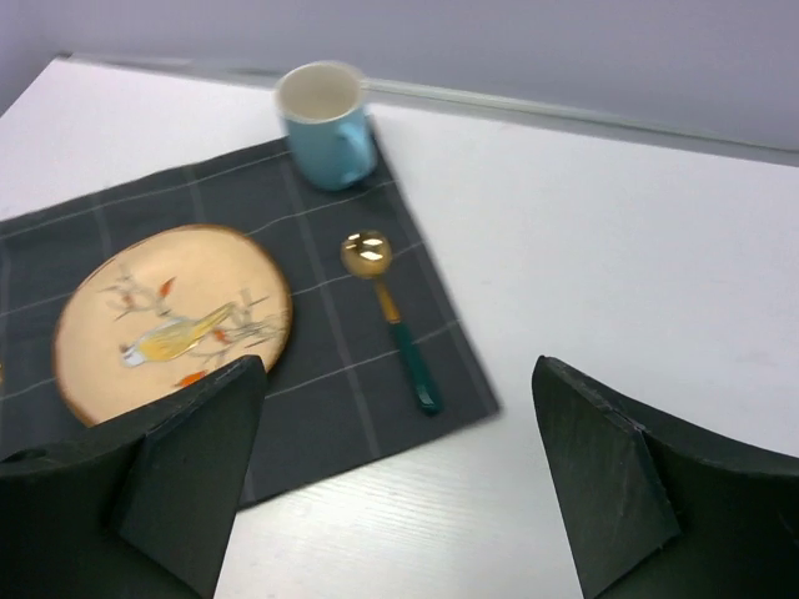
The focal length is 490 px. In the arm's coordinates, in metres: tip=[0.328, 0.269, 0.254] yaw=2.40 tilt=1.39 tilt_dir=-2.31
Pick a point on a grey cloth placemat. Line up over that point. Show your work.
Grey cloth placemat: pixel (340, 411)
Going straight down, the gripper lands at: (412, 496)
Error right in the picture ≈ -0.058 m
Error up in the picture ≈ 0.065 m
Picture right, in the arm's axes = (cos(yaw), sin(yaw)) = (cos(2.40), sin(2.40)) = (-0.737, 0.675)
Picture up, in the arm's axes = (-sin(yaw), cos(yaw)) = (-0.675, -0.737)
Move = error right * picture right + error up * picture up = -0.058 * (-0.737, 0.675) + 0.065 * (-0.675, -0.737) = (-0.001, -0.087) m
Target = tip + move = (0.328, 0.269) + (-0.001, -0.087) = (0.327, 0.182) m
Distance to move = sqrt((-0.001)^2 + (-0.087)^2) = 0.087 m
Lined up before the move (within 0.02 m)? 0.087 >= 0.02, so no
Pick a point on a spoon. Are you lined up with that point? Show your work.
Spoon: pixel (365, 250)
Going straight down, the gripper lands at: (412, 496)
Error right in the picture ≈ -0.041 m
Error up in the picture ≈ 0.216 m
Picture right, in the arm's axes = (cos(yaw), sin(yaw)) = (cos(2.40), sin(2.40)) = (-0.737, 0.675)
Picture up, in the arm's axes = (-sin(yaw), cos(yaw)) = (-0.675, -0.737)
Move = error right * picture right + error up * picture up = -0.041 * (-0.737, 0.675) + 0.216 * (-0.675, -0.737) = (-0.116, -0.187) m
Target = tip + move = (0.328, 0.269) + (-0.116, -0.187) = (0.212, 0.082) m
Distance to move = sqrt((-0.116)^2 + (-0.187)^2) = 0.220 m
Lined up (within 0.02 m)? 0.220 >= 0.02, so no
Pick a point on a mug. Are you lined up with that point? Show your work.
Mug: pixel (320, 96)
Going straight down, the gripper lands at: (412, 496)
Error right in the picture ≈ -0.082 m
Error up in the picture ≈ 0.351 m
Picture right, in the arm's axes = (cos(yaw), sin(yaw)) = (cos(2.40), sin(2.40)) = (-0.737, 0.675)
Picture up, in the arm's axes = (-sin(yaw), cos(yaw)) = (-0.675, -0.737)
Move = error right * picture right + error up * picture up = -0.082 * (-0.737, 0.675) + 0.351 * (-0.675, -0.737) = (-0.176, -0.314) m
Target = tip + move = (0.328, 0.269) + (-0.176, -0.314) = (0.152, -0.045) m
Distance to move = sqrt((-0.176)^2 + (-0.314)^2) = 0.360 m
Lined up (within 0.02 m)? 0.360 >= 0.02, so no
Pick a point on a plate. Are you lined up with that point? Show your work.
Plate: pixel (190, 300)
Going straight down, the gripper lands at: (412, 496)
Error right in the picture ≈ -0.200 m
Error up in the picture ≈ 0.168 m
Picture right, in the arm's axes = (cos(yaw), sin(yaw)) = (cos(2.40), sin(2.40)) = (-0.737, 0.675)
Picture up, in the arm's axes = (-sin(yaw), cos(yaw)) = (-0.675, -0.737)
Move = error right * picture right + error up * picture up = -0.200 * (-0.737, 0.675) + 0.168 * (-0.675, -0.737) = (0.034, -0.259) m
Target = tip + move = (0.328, 0.269) + (0.034, -0.259) = (0.362, 0.010) m
Distance to move = sqrt(0.034^2 + (-0.259)^2) = 0.261 m
Lined up (within 0.02 m)? 0.261 >= 0.02, so no
